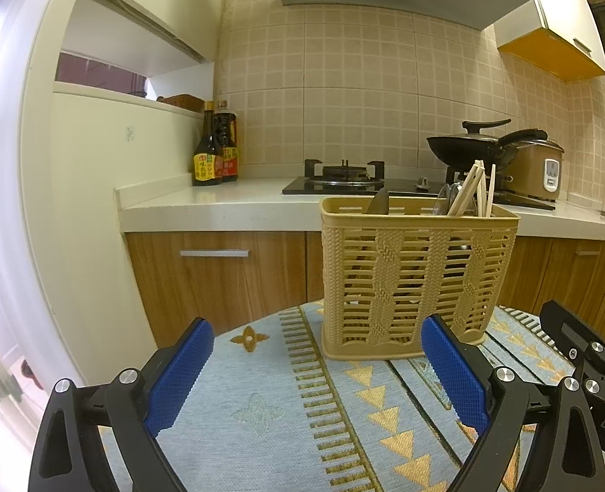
Estimate depth: point (388,309). Give it in centimeters.

Roughly 22.4 cm

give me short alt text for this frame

Gripper facing a tan utensil basket in a kitchen.

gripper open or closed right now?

Open

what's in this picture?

A gripper camera view of a kitchen, with a tan slotted basket holding utensils on a patterned blue cloth, and a stove, a black pan and two bottles on the counter behind.

Would you say the patterned blue tablecloth seen at (265,415) is behind point (217,315), depth-wise, from the camera's view?

No

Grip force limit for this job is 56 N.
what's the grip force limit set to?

The grip force limit is 56 N.

